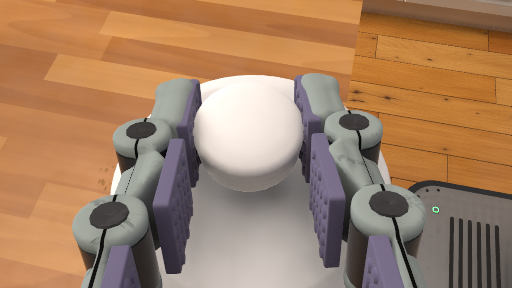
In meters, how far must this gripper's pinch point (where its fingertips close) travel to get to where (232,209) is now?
0.03

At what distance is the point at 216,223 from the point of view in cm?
15.2

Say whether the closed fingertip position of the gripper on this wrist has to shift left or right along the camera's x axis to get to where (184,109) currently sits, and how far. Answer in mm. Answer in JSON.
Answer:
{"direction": "left", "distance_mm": 18}

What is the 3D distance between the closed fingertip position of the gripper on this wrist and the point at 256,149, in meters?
0.01

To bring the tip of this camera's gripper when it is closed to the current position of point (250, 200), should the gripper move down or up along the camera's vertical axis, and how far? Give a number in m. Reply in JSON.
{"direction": "down", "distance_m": 0.020}

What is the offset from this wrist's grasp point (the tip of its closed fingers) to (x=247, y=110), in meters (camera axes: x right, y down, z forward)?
(0.000, -0.008, -0.007)

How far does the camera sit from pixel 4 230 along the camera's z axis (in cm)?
49.3

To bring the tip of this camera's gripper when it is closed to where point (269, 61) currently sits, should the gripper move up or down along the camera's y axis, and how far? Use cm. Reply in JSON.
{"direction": "up", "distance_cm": 10.3}

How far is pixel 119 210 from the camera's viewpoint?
3.79 inches

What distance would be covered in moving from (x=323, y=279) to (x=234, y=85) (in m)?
0.06

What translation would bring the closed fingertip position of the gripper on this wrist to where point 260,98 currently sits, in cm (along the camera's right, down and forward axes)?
(0.3, -1.1, -0.5)

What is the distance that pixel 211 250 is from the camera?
0.485 ft

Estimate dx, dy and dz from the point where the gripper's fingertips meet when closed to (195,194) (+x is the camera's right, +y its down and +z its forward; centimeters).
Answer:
(-1.8, 1.9, 1.7)

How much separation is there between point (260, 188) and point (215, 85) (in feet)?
0.21

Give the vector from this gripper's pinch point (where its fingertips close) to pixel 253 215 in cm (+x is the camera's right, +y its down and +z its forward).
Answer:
(0.1, 2.5, 1.3)

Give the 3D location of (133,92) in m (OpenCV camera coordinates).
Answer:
(-0.150, -0.063, 0.583)

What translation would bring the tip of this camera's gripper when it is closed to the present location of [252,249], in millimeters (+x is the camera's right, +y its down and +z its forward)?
(1, 35, 8)

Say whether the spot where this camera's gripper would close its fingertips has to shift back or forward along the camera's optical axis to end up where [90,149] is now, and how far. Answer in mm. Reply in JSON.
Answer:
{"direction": "forward", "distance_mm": 402}

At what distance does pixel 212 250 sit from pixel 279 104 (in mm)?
51

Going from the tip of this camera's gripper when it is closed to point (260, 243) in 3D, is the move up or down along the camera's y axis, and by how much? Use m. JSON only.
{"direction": "down", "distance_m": 0.033}
